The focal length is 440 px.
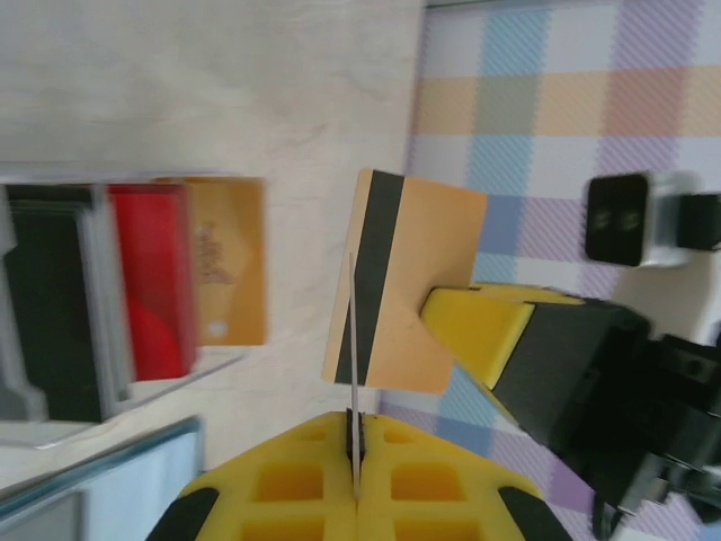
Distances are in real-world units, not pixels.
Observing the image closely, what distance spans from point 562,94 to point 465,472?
2.244 feet

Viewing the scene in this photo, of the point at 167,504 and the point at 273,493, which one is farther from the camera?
the point at 167,504

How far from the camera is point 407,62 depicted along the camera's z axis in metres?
0.594

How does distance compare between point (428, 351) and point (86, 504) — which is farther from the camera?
point (86, 504)

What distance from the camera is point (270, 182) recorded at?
0.352 meters

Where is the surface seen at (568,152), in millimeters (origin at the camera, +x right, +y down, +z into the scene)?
(303, -169, 622)

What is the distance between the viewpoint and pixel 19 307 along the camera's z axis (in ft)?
0.520

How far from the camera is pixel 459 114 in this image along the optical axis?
0.681m

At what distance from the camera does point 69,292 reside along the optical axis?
161 millimetres

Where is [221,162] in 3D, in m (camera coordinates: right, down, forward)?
(-0.090, -0.074, 0.298)

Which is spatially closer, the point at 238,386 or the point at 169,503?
the point at 169,503

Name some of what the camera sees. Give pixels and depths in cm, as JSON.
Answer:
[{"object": "striped card", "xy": [423, 293], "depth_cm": 17.8}]

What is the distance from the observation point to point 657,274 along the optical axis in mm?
192

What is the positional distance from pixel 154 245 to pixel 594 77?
0.646 metres

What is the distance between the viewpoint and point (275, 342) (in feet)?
1.271

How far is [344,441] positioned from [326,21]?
40.7 centimetres

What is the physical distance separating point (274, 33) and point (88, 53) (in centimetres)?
15.9

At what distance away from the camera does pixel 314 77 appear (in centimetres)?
39.0
